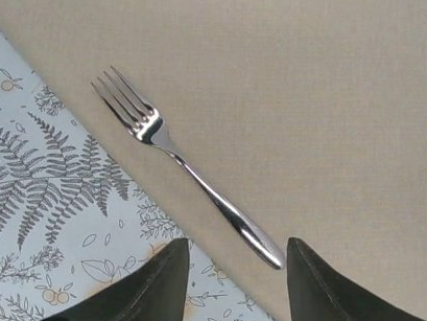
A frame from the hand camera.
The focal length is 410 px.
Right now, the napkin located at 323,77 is 22.0 cm from the gripper tips.
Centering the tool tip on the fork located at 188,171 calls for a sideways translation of 3.9 cm to the left.
